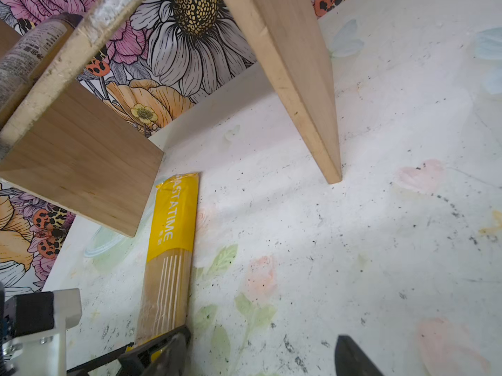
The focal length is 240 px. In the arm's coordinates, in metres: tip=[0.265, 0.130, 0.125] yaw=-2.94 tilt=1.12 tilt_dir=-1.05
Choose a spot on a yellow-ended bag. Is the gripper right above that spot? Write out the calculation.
Yellow-ended bag: at (169, 247)
Where the gripper would land: (344, 359)
Gap right in the picture ≈ -0.199 m
Gap up in the picture ≈ 0.126 m
Picture right, in the arm's axes = (cos(yaw), sin(yaw)) = (cos(-2.94), sin(-2.94)) = (-0.980, -0.200)
Picture up, in the arm's axes = (-sin(yaw), cos(yaw)) = (0.200, -0.980)
Move = gap right × picture right + gap up × picture up = -0.199 × (-0.980, -0.200) + 0.126 × (0.200, -0.980) = (0.220, -0.084) m
Goal = tip + move = (0.265, 0.130) + (0.220, -0.084) = (0.485, 0.046) m
Length of the move = √(0.220² + (-0.084)²) = 0.235 m
Lined up (within 0.02 m)? 0.235 ≥ 0.02, so no
